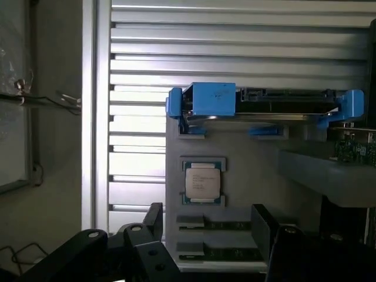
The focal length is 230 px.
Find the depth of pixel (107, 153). 30.5 centimetres
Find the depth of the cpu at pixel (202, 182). 28.5 centimetres
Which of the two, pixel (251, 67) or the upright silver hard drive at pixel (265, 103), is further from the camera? Pixel (251, 67)
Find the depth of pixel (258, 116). 14.9 centimetres
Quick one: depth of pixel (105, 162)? 30.6 centimetres
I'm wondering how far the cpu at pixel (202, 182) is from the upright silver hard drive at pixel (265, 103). 16.1 centimetres
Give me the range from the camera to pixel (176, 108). 13.6 centimetres
